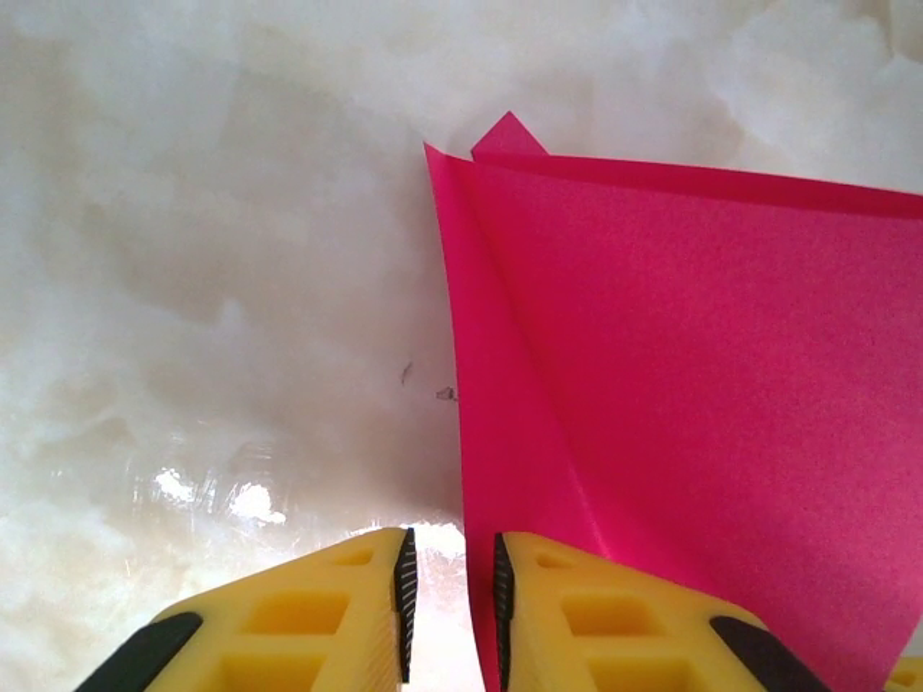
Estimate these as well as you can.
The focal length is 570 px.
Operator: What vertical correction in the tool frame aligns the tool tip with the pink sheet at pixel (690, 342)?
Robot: up: 2.3 cm
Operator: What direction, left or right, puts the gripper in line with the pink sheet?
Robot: right
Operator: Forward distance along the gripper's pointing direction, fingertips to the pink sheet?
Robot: 3.5 cm
